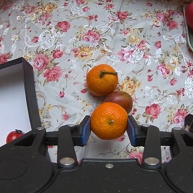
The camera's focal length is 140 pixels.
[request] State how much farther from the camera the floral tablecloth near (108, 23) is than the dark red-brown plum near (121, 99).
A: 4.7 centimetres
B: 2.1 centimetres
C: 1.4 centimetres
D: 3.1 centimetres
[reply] A
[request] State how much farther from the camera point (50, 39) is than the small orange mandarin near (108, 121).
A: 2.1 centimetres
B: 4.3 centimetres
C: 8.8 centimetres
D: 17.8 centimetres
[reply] C
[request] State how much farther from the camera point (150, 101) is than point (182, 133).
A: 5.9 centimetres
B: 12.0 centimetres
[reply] B
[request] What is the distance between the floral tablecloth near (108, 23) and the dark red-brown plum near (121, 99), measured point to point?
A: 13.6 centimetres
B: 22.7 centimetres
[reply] A
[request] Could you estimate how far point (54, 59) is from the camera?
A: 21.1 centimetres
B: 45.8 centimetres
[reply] A
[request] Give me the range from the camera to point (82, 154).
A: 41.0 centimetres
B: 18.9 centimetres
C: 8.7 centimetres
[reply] B
